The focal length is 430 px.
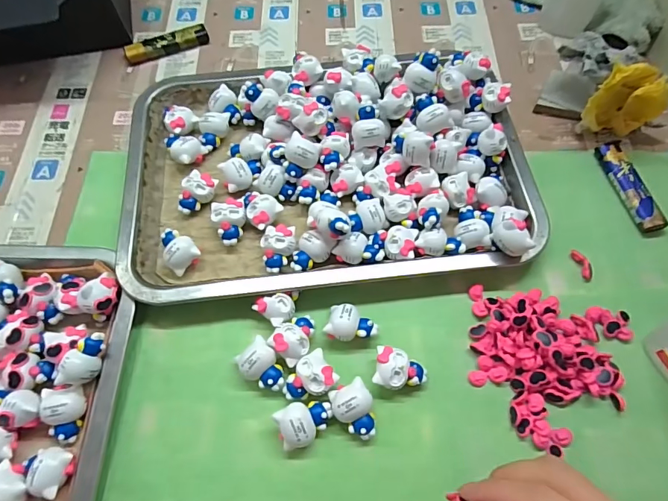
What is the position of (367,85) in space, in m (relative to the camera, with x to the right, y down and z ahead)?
(0.027, -0.132, 0.343)

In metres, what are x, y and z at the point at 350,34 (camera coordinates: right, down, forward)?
(0.016, -0.216, 0.430)

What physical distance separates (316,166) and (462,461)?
226 mm

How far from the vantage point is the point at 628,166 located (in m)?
0.342

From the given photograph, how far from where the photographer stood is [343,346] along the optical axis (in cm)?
29.5

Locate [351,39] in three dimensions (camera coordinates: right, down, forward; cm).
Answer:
(1.7, -21.0, 42.7)

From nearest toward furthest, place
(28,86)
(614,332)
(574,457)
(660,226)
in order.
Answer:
(574,457) → (614,332) → (660,226) → (28,86)

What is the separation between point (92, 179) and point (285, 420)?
0.854ft

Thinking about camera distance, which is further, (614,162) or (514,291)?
(614,162)

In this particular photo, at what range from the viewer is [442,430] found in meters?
0.271

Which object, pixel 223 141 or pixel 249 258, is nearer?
pixel 249 258

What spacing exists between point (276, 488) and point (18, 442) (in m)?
0.162

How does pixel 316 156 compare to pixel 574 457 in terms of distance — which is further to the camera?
pixel 316 156

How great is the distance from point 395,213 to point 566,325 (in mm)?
137

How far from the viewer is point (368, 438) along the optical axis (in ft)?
0.880

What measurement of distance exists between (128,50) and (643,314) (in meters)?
0.484

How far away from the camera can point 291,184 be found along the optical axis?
0.335 metres

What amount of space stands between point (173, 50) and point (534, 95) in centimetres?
34.3

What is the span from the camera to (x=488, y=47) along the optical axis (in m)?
0.418

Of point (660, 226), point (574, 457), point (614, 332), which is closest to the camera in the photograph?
point (574, 457)

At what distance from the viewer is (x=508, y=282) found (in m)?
0.311

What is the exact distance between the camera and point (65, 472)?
9.95 inches

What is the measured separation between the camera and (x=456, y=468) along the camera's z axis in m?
0.262
